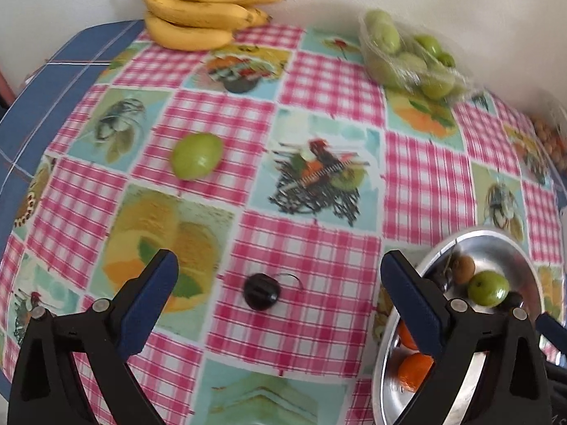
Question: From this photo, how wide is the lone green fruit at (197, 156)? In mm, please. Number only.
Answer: 46

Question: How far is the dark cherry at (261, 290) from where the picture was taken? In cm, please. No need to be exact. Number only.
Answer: 17

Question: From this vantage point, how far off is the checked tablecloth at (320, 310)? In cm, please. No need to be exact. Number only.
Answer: 18

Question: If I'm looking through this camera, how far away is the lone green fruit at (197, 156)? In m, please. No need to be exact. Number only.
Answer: 0.20

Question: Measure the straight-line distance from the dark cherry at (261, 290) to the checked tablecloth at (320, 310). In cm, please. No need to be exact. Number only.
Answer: 5

